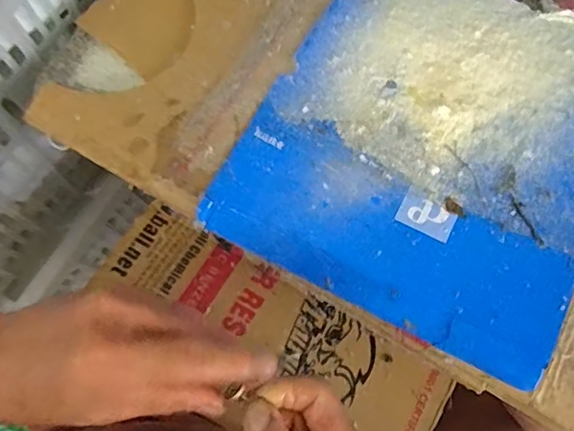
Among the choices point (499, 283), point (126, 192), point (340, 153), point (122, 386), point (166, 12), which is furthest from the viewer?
point (126, 192)

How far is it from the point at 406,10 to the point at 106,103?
28.6 cm

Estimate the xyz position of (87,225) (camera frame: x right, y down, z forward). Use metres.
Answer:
(-0.264, 0.011, 0.746)

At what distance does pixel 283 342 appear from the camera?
509 mm

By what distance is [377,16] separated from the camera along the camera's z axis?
47.4 centimetres

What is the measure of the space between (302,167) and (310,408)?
207mm

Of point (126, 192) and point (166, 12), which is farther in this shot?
point (126, 192)

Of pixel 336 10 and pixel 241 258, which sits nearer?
pixel 336 10

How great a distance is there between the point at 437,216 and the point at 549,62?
0.181 m

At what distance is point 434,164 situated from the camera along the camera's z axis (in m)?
0.433

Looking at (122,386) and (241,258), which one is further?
(241,258)

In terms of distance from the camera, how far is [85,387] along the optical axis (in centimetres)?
25.8

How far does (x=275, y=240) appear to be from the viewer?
0.432 m

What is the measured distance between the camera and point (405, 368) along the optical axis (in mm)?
493

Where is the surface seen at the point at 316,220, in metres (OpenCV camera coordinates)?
(0.025, 0.004, 0.432)

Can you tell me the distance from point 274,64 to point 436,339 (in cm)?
27.7

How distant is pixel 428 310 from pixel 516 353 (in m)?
0.073

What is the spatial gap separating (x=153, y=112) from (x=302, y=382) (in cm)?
28.1

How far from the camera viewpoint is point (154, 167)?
459 mm

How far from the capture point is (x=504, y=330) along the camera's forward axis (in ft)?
1.285

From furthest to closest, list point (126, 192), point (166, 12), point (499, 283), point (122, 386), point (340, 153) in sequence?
point (126, 192) > point (166, 12) > point (340, 153) > point (499, 283) > point (122, 386)

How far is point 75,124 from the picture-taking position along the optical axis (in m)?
0.474

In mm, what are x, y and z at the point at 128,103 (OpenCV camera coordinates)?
(-139, -100, 480)
